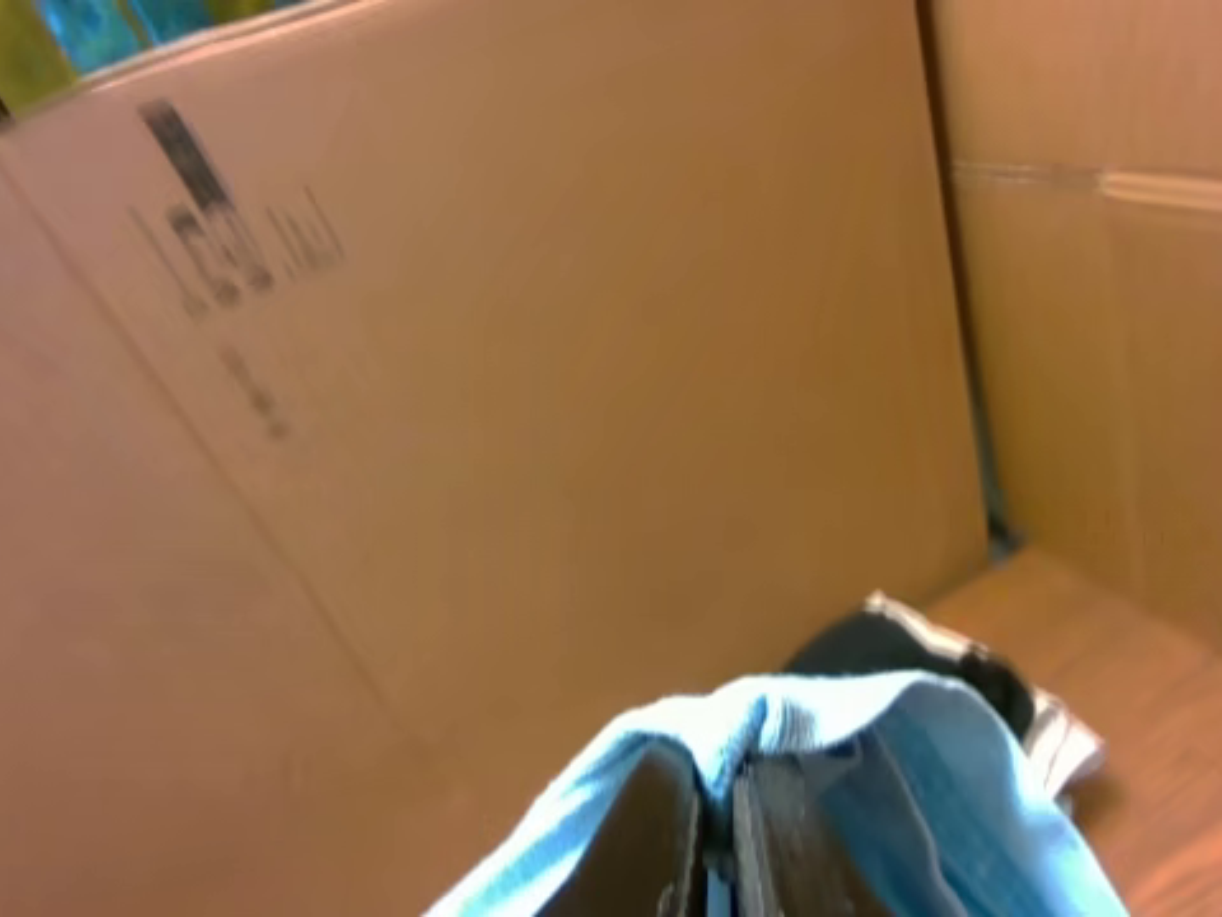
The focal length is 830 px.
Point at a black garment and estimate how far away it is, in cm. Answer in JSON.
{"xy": [866, 645], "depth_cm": 74.4}
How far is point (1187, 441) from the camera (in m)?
0.688
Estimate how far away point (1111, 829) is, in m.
0.675
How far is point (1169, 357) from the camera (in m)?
0.663
